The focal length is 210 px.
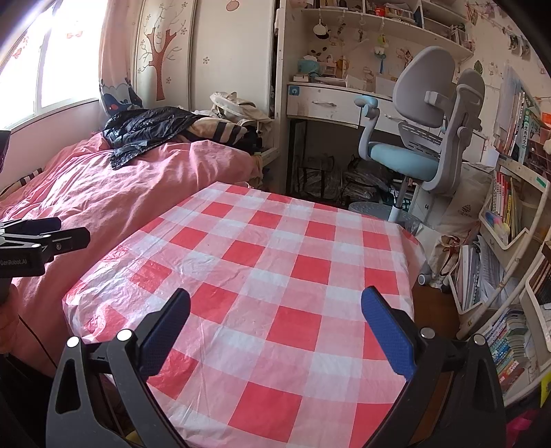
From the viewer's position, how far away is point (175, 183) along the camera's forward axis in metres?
0.492

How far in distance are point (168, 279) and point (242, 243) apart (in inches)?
5.45

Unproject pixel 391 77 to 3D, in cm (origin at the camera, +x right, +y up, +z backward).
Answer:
(84.5, 112.5, -106.4)

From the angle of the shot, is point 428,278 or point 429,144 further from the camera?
point 428,278

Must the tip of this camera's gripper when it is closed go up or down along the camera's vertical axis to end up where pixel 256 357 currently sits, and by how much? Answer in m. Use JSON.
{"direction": "down", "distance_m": 0.097}

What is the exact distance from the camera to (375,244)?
0.371 m

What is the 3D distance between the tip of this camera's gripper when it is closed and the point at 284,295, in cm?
15.2

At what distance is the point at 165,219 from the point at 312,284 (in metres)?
0.323

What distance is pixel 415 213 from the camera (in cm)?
103.1

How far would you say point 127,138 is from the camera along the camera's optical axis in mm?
746

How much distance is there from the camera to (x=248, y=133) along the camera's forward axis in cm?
91.2

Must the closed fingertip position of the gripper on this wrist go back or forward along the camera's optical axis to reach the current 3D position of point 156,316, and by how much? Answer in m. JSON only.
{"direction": "back", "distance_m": 0.050}

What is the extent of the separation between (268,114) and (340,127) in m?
0.672

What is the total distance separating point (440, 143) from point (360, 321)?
25.01 inches

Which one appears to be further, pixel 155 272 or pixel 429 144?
pixel 429 144

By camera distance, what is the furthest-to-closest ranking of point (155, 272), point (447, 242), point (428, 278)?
point (428, 278), point (447, 242), point (155, 272)

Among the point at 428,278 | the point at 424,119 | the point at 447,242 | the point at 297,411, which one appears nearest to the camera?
the point at 297,411

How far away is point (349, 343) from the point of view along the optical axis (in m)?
0.210

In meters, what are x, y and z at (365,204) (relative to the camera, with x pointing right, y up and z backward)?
(0.490, 0.147, -1.076)

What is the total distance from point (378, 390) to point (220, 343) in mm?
181

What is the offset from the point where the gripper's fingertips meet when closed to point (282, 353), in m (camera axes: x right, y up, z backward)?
(0.006, -0.095, -0.074)

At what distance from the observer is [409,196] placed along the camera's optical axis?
119.3 centimetres

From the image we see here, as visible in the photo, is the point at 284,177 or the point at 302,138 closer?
the point at 284,177

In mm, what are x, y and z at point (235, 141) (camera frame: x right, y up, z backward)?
(-164, 368, -799)

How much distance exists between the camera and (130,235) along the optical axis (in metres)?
0.356

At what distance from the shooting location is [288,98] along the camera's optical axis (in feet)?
3.316

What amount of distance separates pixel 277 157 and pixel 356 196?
1.977 feet
